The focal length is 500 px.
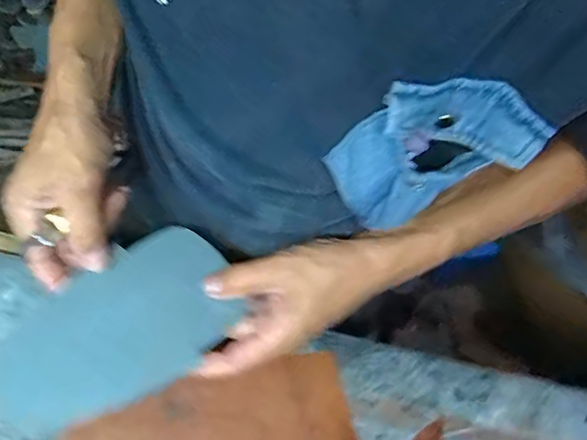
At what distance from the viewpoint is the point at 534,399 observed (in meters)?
0.417

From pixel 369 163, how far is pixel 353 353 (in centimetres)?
19.6

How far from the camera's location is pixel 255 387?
39.8cm

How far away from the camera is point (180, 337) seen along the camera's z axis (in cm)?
34.9

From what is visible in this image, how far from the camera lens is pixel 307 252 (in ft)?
1.130

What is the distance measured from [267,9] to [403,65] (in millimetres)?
71

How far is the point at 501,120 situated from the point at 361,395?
247mm

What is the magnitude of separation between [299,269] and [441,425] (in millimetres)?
174

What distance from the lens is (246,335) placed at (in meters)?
0.341

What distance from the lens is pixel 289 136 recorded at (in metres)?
0.306

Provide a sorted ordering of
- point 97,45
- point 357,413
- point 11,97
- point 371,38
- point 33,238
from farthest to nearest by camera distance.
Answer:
1. point 11,97
2. point 357,413
3. point 97,45
4. point 33,238
5. point 371,38

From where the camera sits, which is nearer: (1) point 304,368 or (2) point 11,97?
(1) point 304,368

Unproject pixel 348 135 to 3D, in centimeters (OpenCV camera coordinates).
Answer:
(3.1, -4.7, 27.7)

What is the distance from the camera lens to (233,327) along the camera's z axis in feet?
1.141

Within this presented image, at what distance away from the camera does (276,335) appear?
33.0cm

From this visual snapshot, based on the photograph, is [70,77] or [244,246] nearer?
[70,77]

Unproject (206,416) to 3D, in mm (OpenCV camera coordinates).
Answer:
(-66, 148, 384)

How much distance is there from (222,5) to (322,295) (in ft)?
0.623

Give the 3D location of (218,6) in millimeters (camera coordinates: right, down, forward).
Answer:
(-40, -112, 251)

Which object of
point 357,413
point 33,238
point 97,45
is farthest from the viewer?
point 357,413

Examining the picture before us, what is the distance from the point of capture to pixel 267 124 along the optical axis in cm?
30.8

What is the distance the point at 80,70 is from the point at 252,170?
0.140 meters

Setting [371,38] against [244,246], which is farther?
[244,246]
